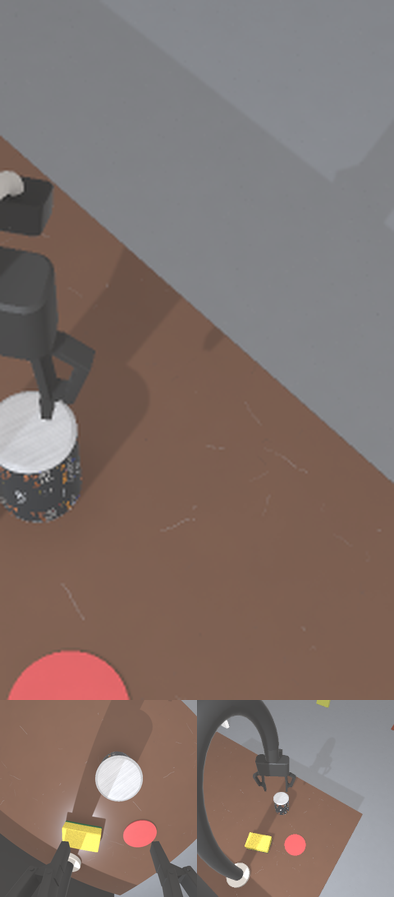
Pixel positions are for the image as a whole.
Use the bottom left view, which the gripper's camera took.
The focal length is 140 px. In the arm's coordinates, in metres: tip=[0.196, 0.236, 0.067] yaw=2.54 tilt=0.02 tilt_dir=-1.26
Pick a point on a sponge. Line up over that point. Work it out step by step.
Sponge: at (81, 836)
Going straight down, the gripper lands at: (111, 800)
Offset right in the picture ~ -0.077 m
Offset up in the picture ~ -0.133 m
Picture right, in the arm's axes = (cos(yaw), sin(yaw)) = (cos(2.54), sin(2.54)) = (-0.824, 0.566)
Picture up, in the arm's axes = (-sin(yaw), cos(yaw)) = (-0.566, -0.824)
Move = offset right * picture right + offset up * picture up = -0.077 * (-0.824, 0.566) + (-0.133) * (-0.566, -0.824) = (0.139, 0.066) m
Target = tip + move = (0.196, 0.236) + (0.139, 0.066) = (0.335, 0.302) m
Distance to move = sqrt(0.139**2 + 0.066**2) = 0.154 m
Already lined up (within 0.02 m)? 0.154 >= 0.02, so no
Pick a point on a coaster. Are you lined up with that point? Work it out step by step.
Coaster: at (139, 833)
Going straight down, the gripper lands at: (111, 800)
Offset right in the picture ~ 0.079 m
Offset up in the picture ~ -0.149 m
Picture right, in the arm's axes = (cos(yaw), sin(yaw)) = (cos(2.54), sin(2.54)) = (-0.824, 0.566)
Picture up, in the arm's axes = (-sin(yaw), cos(yaw)) = (-0.566, -0.824)
Move = offset right * picture right + offset up * picture up = 0.079 * (-0.824, 0.566) + (-0.149) * (-0.566, -0.824) = (0.019, 0.167) m
Target = tip + move = (0.196, 0.236) + (0.019, 0.167) = (0.215, 0.403) m
Distance to move = sqrt(0.019**2 + 0.167**2) = 0.168 m
Lined up (within 0.02 m)? 0.168 >= 0.02, so no
